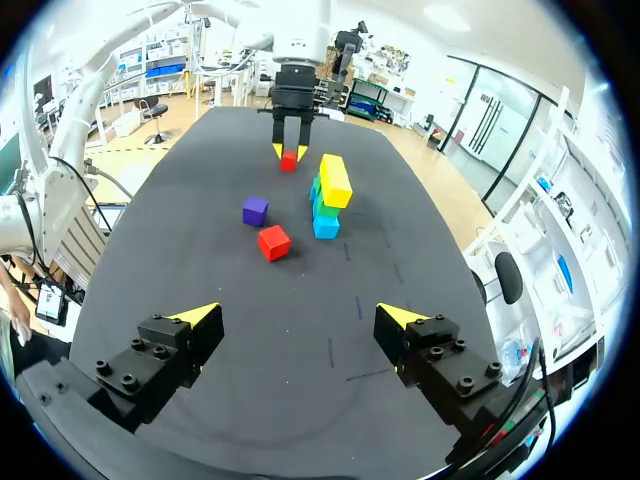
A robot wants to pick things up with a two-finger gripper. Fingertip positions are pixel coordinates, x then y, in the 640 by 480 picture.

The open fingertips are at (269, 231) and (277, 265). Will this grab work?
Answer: Yes

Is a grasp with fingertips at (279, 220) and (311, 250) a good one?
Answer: No

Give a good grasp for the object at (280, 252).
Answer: [[252, 262], [291, 234]]

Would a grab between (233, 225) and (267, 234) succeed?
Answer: No

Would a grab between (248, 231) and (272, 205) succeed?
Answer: Yes

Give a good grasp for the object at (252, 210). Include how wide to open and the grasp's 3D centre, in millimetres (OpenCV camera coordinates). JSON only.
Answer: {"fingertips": [[239, 212], [272, 219]], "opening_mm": 53, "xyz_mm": [-77, -26, 313]}

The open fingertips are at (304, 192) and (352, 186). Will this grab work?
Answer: Yes

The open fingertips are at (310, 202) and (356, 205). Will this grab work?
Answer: Yes

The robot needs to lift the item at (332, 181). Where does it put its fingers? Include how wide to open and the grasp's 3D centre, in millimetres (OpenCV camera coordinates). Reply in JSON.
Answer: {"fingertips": [[305, 185], [353, 191]], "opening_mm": 75, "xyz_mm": [35, -67, 309]}

